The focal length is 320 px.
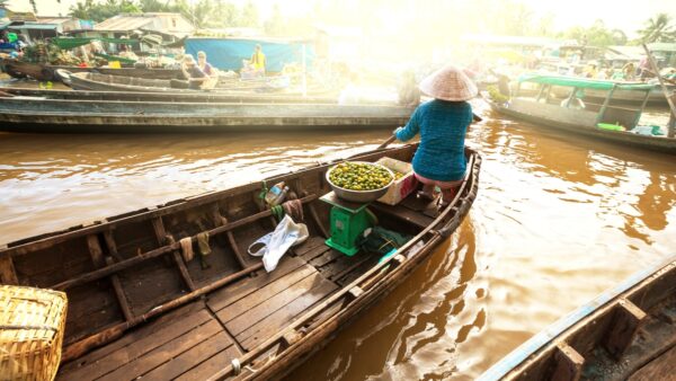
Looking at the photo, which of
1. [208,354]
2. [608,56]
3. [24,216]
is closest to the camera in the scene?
[208,354]

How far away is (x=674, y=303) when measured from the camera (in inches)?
120

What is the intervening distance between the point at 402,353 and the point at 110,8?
6641 cm

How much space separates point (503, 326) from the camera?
13.4 feet

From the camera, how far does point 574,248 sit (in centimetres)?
559

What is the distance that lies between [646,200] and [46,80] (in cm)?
3038

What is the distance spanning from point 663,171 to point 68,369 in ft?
45.0

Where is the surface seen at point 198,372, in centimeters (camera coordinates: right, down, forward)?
(-130, 170, 294)

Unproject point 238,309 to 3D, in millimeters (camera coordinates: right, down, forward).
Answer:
(-1139, 1358, 3602)

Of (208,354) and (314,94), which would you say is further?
(314,94)

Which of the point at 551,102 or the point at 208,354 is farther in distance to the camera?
the point at 551,102

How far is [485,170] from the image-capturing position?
8.96 m

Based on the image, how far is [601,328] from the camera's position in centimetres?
242

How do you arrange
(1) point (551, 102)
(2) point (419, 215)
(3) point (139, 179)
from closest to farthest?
(2) point (419, 215)
(3) point (139, 179)
(1) point (551, 102)

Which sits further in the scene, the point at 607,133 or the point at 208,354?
the point at 607,133

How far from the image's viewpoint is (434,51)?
37.3 meters

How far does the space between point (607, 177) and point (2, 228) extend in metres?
13.8

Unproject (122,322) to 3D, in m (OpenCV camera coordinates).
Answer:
(-2.23, 1.37, 3.25)

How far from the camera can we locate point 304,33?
2067 inches

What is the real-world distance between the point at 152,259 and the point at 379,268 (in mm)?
2737

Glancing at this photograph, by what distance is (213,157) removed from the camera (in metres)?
9.17

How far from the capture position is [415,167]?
16.3 ft

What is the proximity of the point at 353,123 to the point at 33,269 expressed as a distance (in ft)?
32.6
